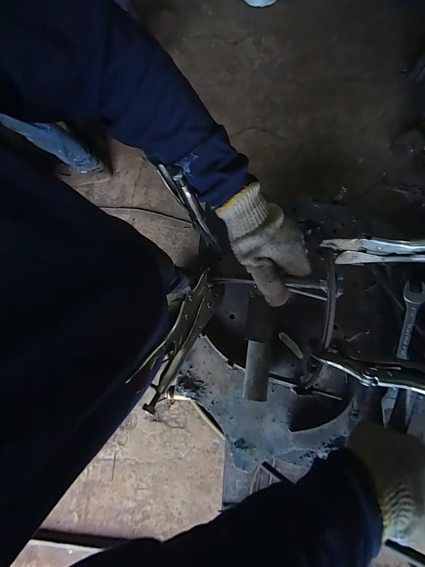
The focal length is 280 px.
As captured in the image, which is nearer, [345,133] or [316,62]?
[345,133]

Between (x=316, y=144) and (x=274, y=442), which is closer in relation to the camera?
(x=274, y=442)

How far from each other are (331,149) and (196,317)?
4.862 ft

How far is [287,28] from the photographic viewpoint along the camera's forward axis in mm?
1549

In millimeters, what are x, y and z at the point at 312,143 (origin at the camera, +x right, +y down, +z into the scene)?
(552, -772, 1436)

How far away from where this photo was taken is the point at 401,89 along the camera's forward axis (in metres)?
1.460

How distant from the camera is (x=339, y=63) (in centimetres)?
153.0

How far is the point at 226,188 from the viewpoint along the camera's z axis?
294mm

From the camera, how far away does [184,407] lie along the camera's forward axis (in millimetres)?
1227

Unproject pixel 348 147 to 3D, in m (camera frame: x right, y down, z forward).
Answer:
(0.740, -0.737, 1.402)

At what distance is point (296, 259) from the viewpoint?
1.051ft

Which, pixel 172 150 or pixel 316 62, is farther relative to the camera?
pixel 316 62

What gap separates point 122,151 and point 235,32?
1.020m

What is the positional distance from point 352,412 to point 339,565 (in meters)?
0.195

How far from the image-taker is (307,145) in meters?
1.447

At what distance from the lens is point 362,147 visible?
1.381 metres

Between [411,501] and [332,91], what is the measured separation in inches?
76.83

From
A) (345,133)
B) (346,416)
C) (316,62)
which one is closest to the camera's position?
(346,416)

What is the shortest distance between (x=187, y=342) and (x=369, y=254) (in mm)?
255

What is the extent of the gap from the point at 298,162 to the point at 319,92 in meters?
0.502

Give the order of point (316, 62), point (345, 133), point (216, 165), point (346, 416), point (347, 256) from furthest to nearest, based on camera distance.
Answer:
1. point (316, 62)
2. point (345, 133)
3. point (346, 416)
4. point (347, 256)
5. point (216, 165)

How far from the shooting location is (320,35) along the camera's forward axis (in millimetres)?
1535

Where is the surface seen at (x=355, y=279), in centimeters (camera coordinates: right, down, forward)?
(23.6, -0.8, 44.7)
